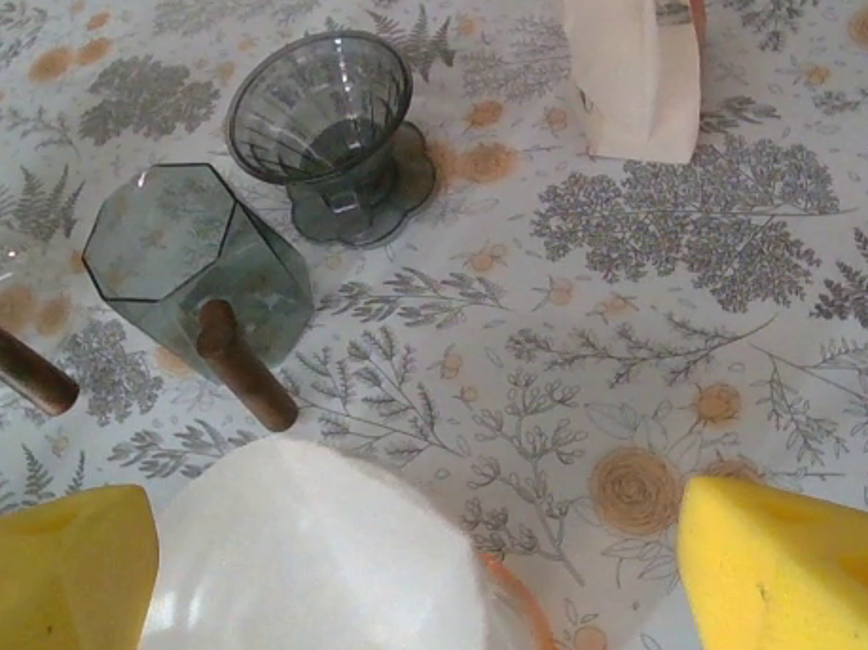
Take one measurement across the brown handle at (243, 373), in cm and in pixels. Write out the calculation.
Real size ~ 7.4 cm
Edge pixels: (200, 309), (282, 430)
Size in the image = sqrt((282 - 200)**2 + (430 - 309)**2) = 146 px
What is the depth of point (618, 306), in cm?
37.9
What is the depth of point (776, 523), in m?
0.076
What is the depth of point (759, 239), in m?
0.377
